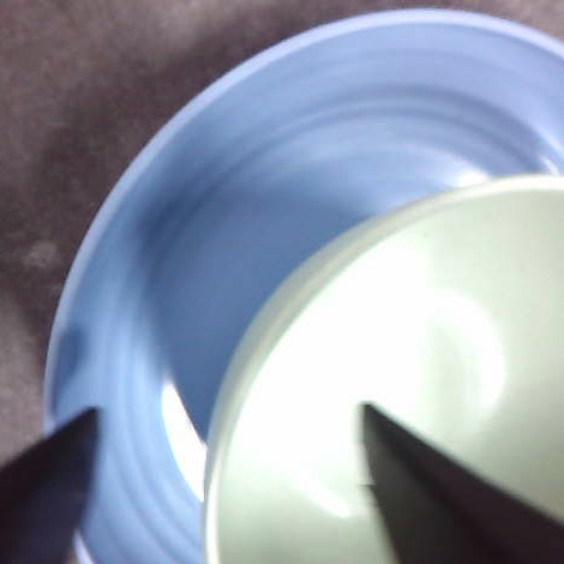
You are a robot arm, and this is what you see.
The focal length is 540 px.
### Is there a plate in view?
Yes

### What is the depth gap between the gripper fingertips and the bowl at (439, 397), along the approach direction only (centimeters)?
About 4.8 centimetres

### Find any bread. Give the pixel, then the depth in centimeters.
Not in view

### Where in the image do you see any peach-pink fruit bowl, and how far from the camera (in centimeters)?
Not visible

